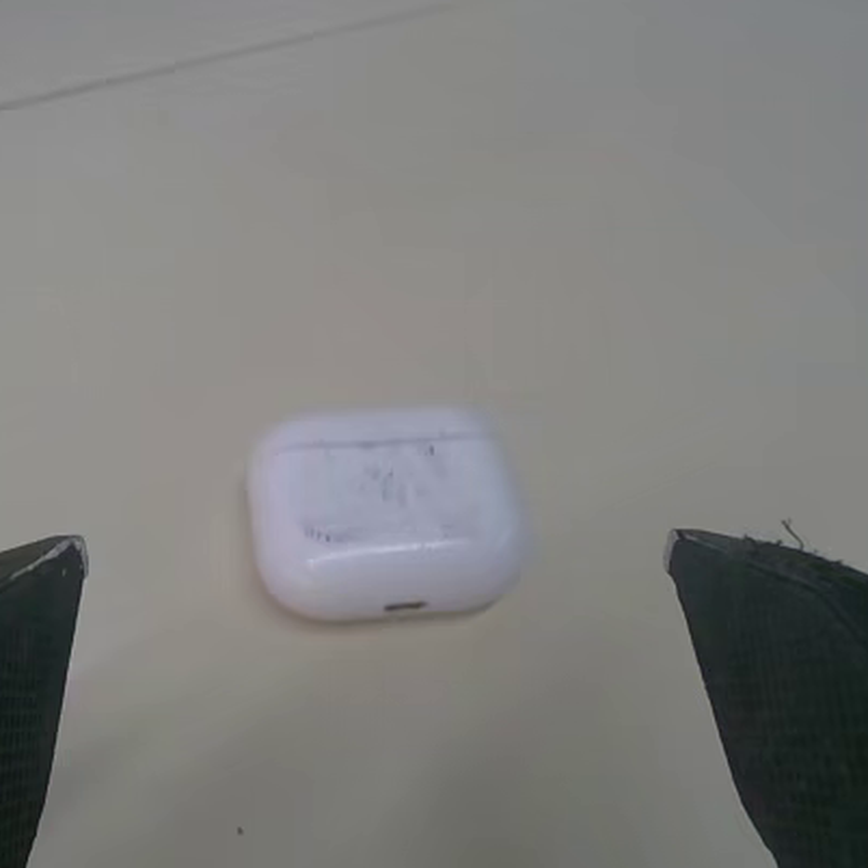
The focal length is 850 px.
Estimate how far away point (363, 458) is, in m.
0.16
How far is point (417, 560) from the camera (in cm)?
15.1
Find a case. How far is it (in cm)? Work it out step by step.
Location: (385, 512)
Edge pixels: (252, 525), (518, 502)
Apparent size = sqrt((518 - 252)^2 + (525 - 502)^2) = 267 px
Real size ≈ 5.0 cm
Distance = focal length * real size / apparent size = 850 * 5.0 / 267 = 15.9 cm
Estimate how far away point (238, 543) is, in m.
0.17
